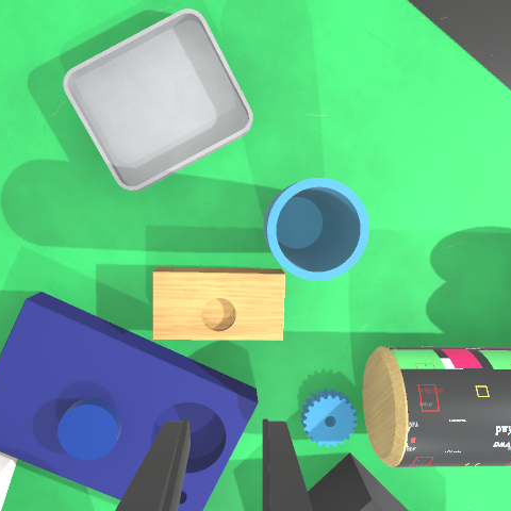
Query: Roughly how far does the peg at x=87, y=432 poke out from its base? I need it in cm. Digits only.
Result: 0.8
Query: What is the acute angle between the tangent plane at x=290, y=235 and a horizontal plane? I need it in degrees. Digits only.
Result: 0
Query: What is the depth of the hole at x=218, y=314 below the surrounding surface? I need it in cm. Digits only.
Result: 0.4
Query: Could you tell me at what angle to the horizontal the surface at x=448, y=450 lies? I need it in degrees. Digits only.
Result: 19
